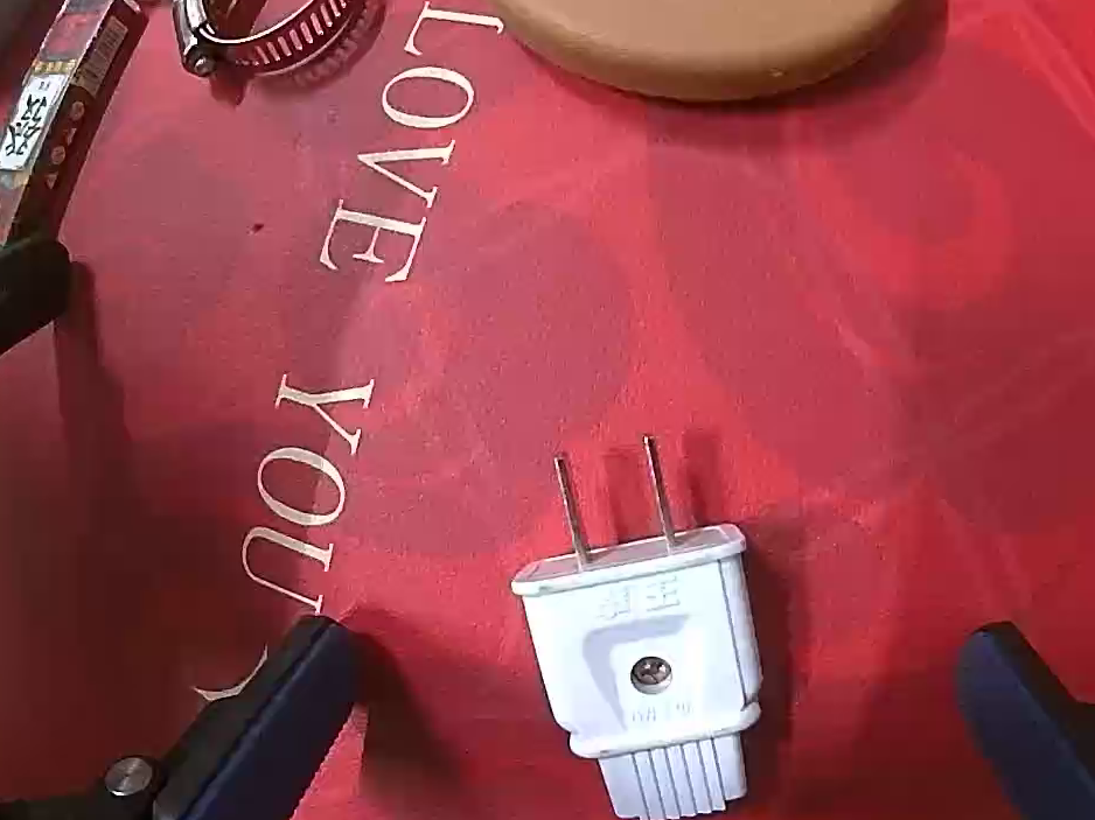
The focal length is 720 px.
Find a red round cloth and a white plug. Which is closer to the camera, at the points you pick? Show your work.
Red round cloth: at (1078, 322), depth ≈ 10.5 cm
White plug: at (643, 638), depth ≈ 8.4 cm
Comparison: 8.4 < 10.5
Closer: white plug
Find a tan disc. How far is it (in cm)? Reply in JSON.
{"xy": [773, 12], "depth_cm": 9.2}
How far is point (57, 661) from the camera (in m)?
0.094
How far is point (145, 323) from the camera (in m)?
0.100
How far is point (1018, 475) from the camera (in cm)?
10.2
